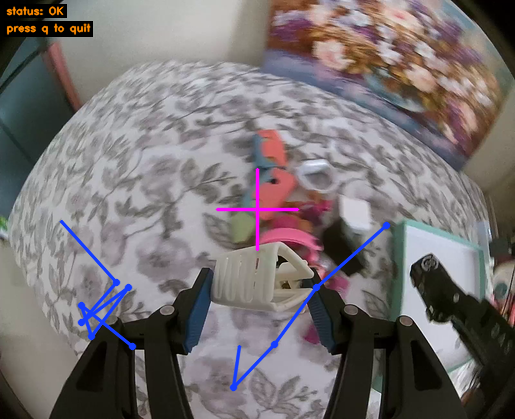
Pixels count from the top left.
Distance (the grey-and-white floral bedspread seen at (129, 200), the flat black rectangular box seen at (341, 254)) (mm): 274
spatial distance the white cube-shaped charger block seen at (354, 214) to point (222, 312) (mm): 184
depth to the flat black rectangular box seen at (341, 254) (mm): 182
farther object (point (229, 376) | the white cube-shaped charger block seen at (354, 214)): white cube-shaped charger block seen at (354, 214)
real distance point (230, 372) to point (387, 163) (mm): 385
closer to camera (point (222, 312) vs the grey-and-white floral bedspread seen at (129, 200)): point (222, 312)
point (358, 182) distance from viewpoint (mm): 259
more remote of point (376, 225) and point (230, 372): point (376, 225)
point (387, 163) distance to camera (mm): 282
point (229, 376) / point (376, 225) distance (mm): 260
